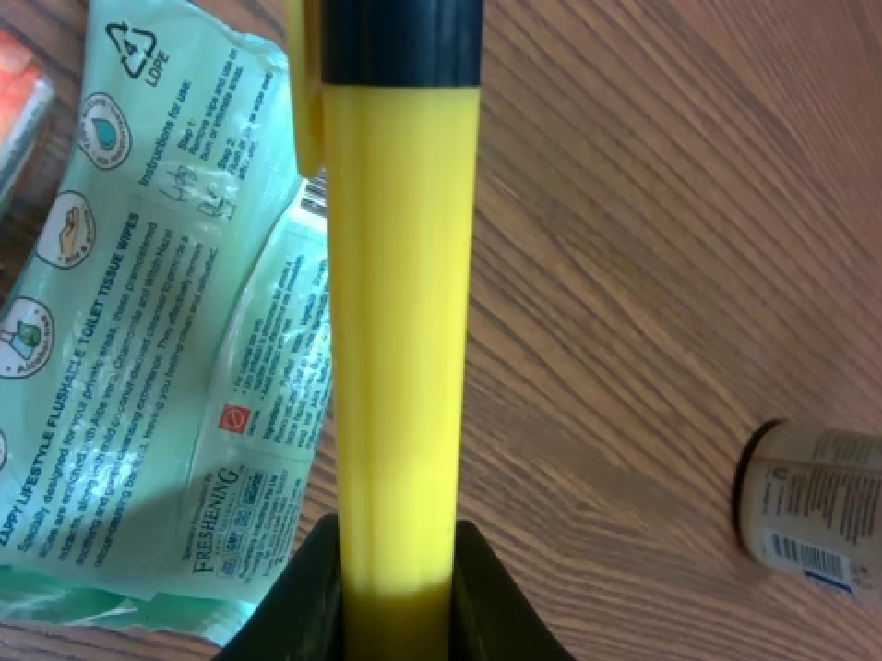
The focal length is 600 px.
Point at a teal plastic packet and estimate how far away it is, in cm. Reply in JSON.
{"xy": [102, 486], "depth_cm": 10.5}
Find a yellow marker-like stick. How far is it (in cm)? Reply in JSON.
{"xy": [384, 54], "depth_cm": 5.0}
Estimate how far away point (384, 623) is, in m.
0.071
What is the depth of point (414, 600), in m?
0.070
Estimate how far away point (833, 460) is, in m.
0.238
